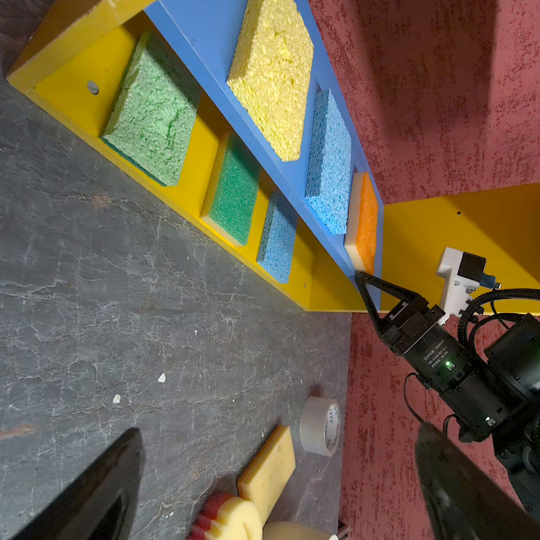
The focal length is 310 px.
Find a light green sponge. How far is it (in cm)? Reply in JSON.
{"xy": [149, 126], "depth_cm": 28.0}
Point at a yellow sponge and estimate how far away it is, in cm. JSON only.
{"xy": [269, 76], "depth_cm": 21.5}
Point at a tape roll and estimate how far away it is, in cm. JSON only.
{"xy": [322, 419], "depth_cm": 56.0}
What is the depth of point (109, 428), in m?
0.267
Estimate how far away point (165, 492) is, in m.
0.311
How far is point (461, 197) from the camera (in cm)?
54.1
